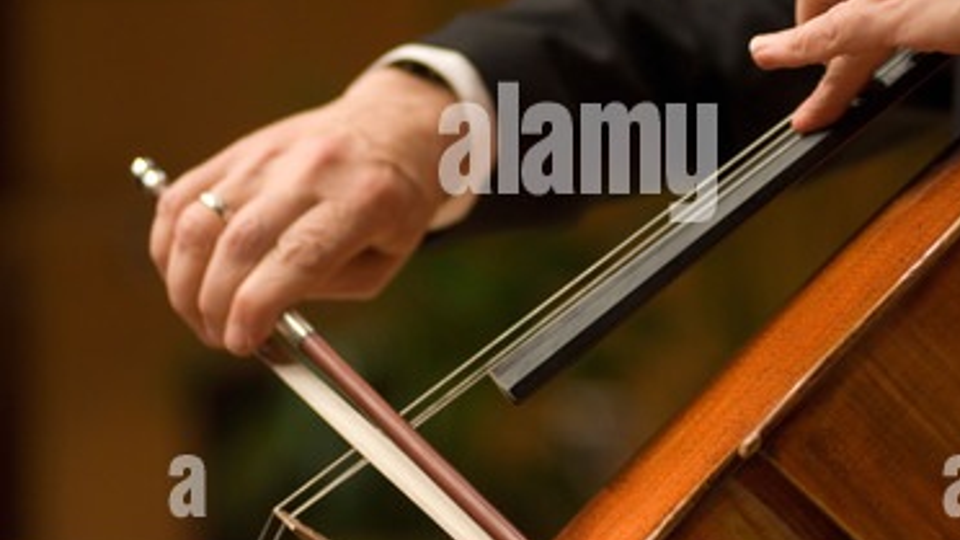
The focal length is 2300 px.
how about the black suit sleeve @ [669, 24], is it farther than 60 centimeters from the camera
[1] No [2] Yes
2
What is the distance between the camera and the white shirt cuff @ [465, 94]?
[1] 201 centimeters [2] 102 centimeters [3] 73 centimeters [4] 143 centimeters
2
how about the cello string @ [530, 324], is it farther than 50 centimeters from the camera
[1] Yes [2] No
1
